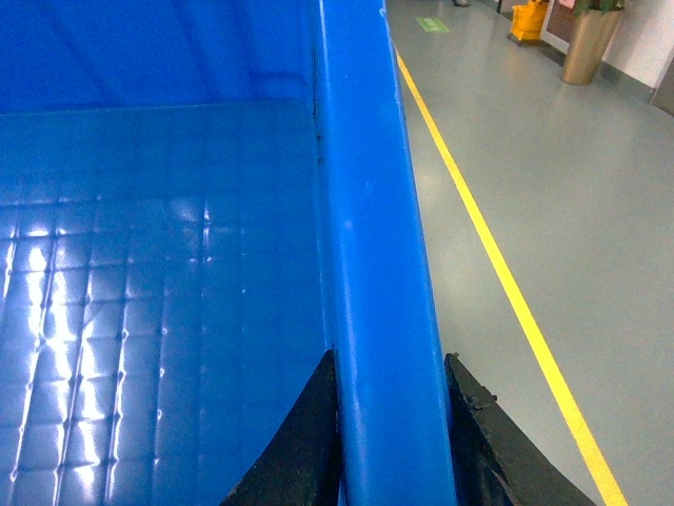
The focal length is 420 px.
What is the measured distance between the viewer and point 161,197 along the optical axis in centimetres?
25.4

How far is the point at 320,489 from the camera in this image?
0.06 m

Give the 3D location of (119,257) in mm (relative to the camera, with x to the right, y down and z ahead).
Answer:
(-130, -3, 242)

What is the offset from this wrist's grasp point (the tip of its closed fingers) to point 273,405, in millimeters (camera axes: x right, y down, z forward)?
(-45, 48, 109)

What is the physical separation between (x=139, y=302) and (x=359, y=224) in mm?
196

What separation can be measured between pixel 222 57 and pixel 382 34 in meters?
0.18

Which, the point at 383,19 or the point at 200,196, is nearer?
the point at 383,19

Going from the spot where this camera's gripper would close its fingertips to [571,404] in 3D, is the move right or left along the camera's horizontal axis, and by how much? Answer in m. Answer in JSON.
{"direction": "right", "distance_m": 0.625}

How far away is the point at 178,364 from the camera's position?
21.9 centimetres

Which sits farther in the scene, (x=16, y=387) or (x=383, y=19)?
(x=16, y=387)

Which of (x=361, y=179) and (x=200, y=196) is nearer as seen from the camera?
(x=361, y=179)

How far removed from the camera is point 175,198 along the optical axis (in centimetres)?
25.3

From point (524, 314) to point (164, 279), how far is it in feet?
4.58

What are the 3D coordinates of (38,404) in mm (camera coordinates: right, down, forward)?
(-156, 72, 214)

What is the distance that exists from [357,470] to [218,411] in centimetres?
16.3

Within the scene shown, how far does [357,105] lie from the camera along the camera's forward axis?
0.09 metres

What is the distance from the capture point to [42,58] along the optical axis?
0.783 feet

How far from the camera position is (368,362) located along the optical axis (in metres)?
0.07

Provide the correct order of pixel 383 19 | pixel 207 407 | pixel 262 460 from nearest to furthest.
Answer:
1. pixel 262 460
2. pixel 383 19
3. pixel 207 407

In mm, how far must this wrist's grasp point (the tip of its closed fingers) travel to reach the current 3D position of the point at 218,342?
144

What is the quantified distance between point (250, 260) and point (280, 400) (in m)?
0.08

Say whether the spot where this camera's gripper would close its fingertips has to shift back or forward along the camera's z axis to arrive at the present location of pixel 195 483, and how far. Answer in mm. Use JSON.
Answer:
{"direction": "forward", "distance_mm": 96}

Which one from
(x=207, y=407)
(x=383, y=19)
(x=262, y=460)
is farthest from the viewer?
(x=207, y=407)

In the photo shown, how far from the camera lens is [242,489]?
0.06 metres

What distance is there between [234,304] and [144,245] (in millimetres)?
66

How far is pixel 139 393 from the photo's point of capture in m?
0.21

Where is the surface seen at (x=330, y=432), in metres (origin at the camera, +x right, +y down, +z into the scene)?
(-0.003, 0.028, 0.069)
